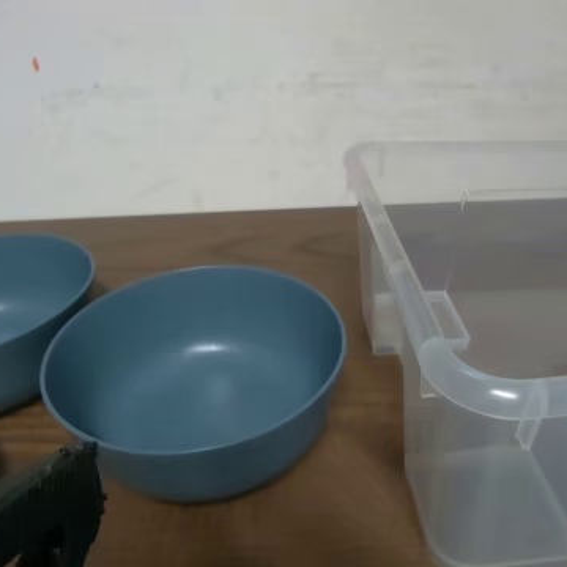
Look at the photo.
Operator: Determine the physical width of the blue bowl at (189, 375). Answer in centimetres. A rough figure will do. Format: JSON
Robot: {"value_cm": 15}
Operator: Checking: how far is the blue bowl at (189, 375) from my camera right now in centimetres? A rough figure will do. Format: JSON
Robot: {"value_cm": 34}
